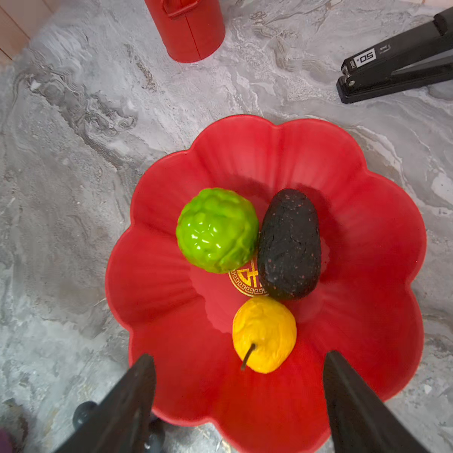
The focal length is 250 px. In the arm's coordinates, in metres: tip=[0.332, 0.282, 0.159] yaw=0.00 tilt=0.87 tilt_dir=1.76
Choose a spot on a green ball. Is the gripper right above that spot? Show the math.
Green ball: at (216, 231)
Going straight down, the gripper lands at: (263, 349)
Error right in the picture ~ -0.030 m
Error up in the picture ~ 0.078 m
Picture right, in the arm's axes = (cos(yaw), sin(yaw)) = (cos(0.00), sin(0.00)) = (1.000, 0.000)
Picture up, in the arm's axes = (-sin(yaw), cos(yaw)) = (0.000, 1.000)
Move = error right * picture right + error up * picture up = -0.030 * (1.000, 0.000) + 0.078 * (0.000, 1.000) = (-0.030, 0.078) m
New position = tip + move = (0.332, 0.282) + (-0.030, 0.078) = (0.302, 0.360) m
Length of the move = sqrt((-0.030)**2 + 0.078**2) = 0.084 m
Lined up (within 0.02 m)? 0.084 >= 0.02, so no
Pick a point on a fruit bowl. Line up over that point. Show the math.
Fruit bowl: at (381, 235)
Going straight down, the gripper lands at: (263, 349)
Error right in the picture ~ 0.097 m
Error up in the picture ~ 0.078 m
Picture right, in the arm's axes = (cos(yaw), sin(yaw)) = (cos(0.00), sin(0.00)) = (1.000, 0.000)
Picture up, in the arm's axes = (-sin(yaw), cos(yaw)) = (0.000, 1.000)
Move = error right * picture right + error up * picture up = 0.097 * (1.000, 0.000) + 0.078 * (0.000, 1.000) = (0.097, 0.078) m
New position = tip + move = (0.332, 0.282) + (0.097, 0.078) = (0.429, 0.360) m
Length of the move = sqrt(0.097**2 + 0.078**2) = 0.124 m
Lined up before moving (within 0.02 m)? 0.124 >= 0.02, so no
